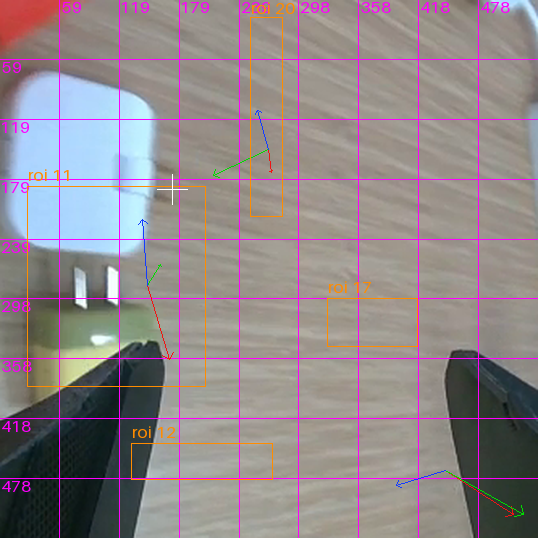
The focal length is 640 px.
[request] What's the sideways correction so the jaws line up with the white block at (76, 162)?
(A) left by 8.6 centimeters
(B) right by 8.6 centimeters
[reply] (A) left by 8.6 centimeters
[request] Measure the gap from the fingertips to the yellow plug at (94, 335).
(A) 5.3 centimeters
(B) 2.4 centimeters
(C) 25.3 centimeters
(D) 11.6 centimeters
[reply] (D) 11.6 centimeters
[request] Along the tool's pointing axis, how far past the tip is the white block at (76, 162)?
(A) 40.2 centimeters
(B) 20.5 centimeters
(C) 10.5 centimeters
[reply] (C) 10.5 centimeters
